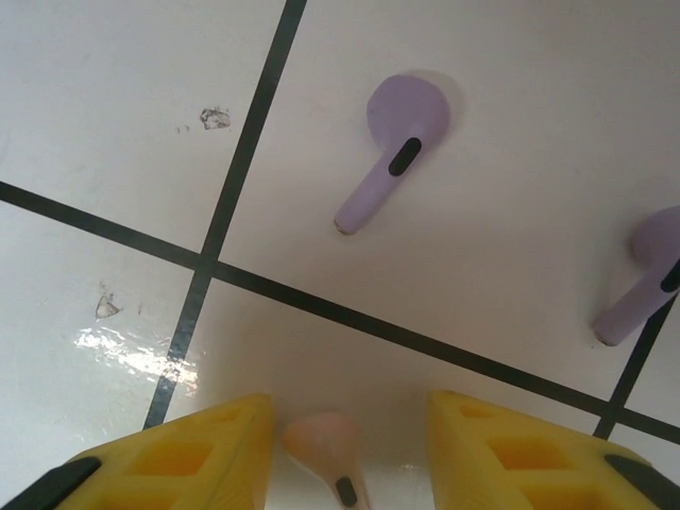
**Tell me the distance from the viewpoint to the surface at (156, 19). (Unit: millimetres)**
85 mm.

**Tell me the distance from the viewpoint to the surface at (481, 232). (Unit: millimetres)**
91 mm.

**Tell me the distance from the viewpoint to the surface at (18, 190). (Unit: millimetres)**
89 mm.

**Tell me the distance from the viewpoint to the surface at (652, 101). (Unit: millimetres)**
88 mm.

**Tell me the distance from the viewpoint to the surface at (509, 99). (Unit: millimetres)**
88 mm.

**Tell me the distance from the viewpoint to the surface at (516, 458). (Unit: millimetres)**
72 mm.

